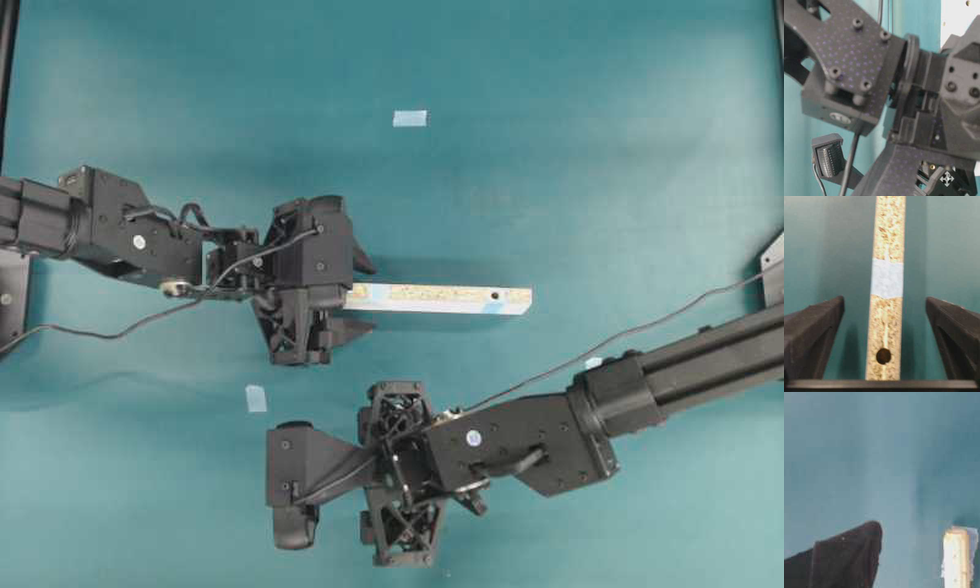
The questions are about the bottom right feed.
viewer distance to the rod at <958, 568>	6 inches
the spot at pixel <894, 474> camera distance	6 inches
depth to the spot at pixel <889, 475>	6 inches
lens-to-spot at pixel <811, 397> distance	6 inches
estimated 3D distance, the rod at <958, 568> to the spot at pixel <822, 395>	2 inches
